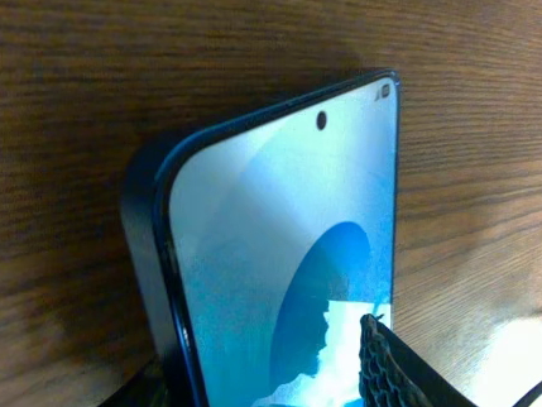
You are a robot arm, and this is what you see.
Question: Distance of the spot at pixel (x=63, y=170) from camera < 0.03 meters?
Answer: No

Question: At what distance from the camera does the spot at pixel (x=335, y=19) appear? [metres] Reply in plain English.
Answer: 0.091 meters, roughly.

Question: Is it the case that the spot at pixel (x=143, y=353) lies farther from the camera than the spot at pixel (x=435, y=377)?
Answer: Yes

Question: How far into the scene is the spot at pixel (x=47, y=340), counting from the camera? [metres] Reply in plain English.
Answer: Approximately 0.077 meters.

Question: From the spot at pixel (x=143, y=353), how far is the spot at pixel (x=435, y=377)? [metres] Reply in plain English.
Answer: Close to 0.060 meters.

Question: Give the depth of the spot at pixel (x=450, y=61) relative to the camera. [metres] Reply in plain English.
Answer: That's 0.121 meters.

Question: The spot at pixel (x=335, y=19) from the spot at pixel (x=63, y=101), distance? [metres] Reply in plain English.
Answer: About 0.060 meters apart.

Question: Estimate the true distance between the spot at pixel (x=47, y=340) and the spot at pixel (x=450, y=61). [metres] Reply in plain English.
Answer: I'd say 0.125 meters.

